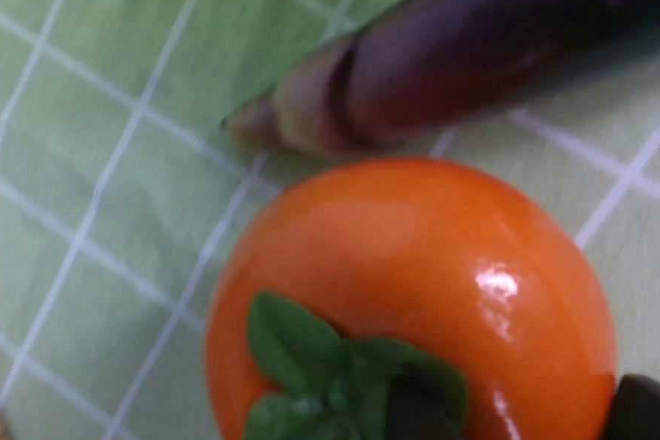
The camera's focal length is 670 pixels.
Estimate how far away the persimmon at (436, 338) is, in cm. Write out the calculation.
Real span ≈ 6.4 cm
Opposite edges: (205, 338), (614, 338)
Span in the image = 614 - 205 = 409 px
Depth = focal length * real span / span in the image = 670 * 6.4 / 409 = 10.5 cm
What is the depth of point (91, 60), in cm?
19.3
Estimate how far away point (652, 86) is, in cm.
14.7
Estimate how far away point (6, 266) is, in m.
0.210
